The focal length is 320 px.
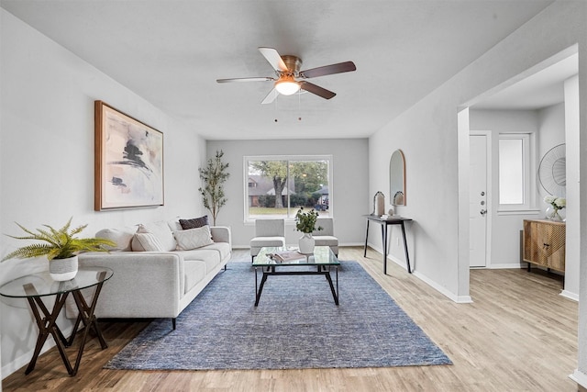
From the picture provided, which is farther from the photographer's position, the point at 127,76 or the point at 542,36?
the point at 127,76

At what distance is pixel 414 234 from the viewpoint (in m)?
4.66

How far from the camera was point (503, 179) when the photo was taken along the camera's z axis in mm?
4938

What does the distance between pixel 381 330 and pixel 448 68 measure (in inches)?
102

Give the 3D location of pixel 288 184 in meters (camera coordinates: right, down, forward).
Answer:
(-0.11, -0.27, 7.23)

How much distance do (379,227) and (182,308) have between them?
440cm

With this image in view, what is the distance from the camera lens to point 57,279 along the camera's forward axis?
7.10 feet

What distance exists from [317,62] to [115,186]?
243 centimetres

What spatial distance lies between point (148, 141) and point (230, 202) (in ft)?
10.3

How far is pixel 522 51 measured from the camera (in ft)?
8.09

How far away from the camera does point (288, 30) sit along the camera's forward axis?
243 cm

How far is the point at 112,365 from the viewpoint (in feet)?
7.35

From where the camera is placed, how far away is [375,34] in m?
2.51

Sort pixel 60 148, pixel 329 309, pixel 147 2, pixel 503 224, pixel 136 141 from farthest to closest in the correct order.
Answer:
1. pixel 503 224
2. pixel 136 141
3. pixel 329 309
4. pixel 60 148
5. pixel 147 2

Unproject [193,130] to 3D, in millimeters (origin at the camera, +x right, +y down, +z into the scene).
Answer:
(-1873, -1226, 6055)

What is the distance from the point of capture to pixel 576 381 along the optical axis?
2.00 m

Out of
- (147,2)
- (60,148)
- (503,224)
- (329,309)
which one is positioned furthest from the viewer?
(503,224)

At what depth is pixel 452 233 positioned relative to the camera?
355cm

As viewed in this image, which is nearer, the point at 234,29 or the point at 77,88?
the point at 234,29

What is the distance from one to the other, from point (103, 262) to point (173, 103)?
7.94 ft

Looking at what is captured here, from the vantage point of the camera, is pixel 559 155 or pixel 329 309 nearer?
pixel 329 309

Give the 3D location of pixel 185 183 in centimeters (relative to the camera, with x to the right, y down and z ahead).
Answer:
(-191, -23, 569)

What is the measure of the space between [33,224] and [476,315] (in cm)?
384
